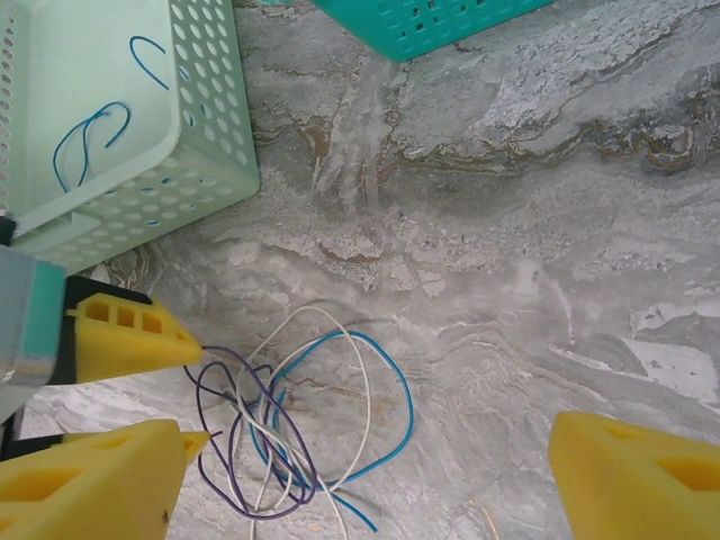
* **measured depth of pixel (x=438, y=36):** 237 millimetres.
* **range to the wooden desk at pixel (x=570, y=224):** Not in this picture.
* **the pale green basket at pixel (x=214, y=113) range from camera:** 250 millimetres.
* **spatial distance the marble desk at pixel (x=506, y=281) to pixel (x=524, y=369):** 42 millimetres.
